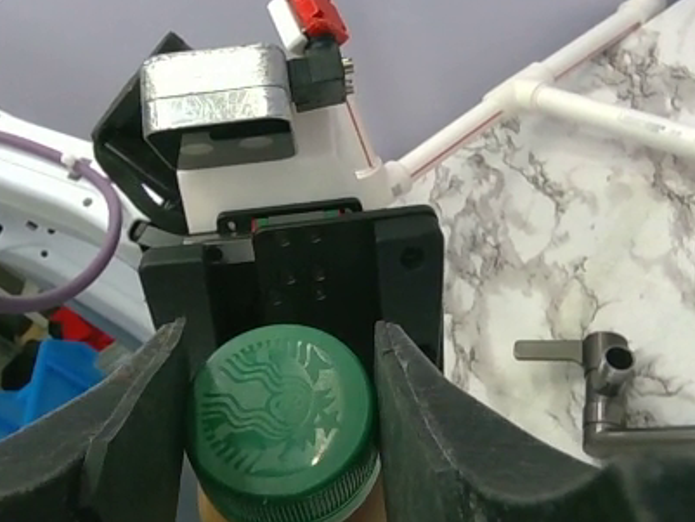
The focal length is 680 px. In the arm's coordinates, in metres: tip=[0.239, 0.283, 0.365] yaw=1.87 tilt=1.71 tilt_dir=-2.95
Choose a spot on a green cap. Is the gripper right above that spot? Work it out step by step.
Green cap: pixel (281, 451)
Going straight down, the gripper lands: below the picture
Error right in the picture ≈ 0.001 m
Error up in the picture ≈ -0.028 m (as if seen from straight overhead; perspective puts the point's pixel above the landing spot)
Picture right, in the arm's axes = (cos(yaw), sin(yaw)) = (cos(1.87), sin(1.87)) = (-0.295, 0.956)
Picture up, in the arm's axes = (-sin(yaw), cos(yaw)) = (-0.956, -0.295)
Move = error right × picture right + error up × picture up = 0.001 × (-0.295, 0.956) + (-0.028) × (-0.956, -0.295) = (0.026, 0.009) m
Goal = tip + move = (0.239, 0.283) + (0.026, 0.009) = (0.265, 0.292) m
Length of the move = √(0.026² + 0.009²) = 0.028 m
Lined up (within 0.02 m)? 0.028 ≥ 0.02, so no
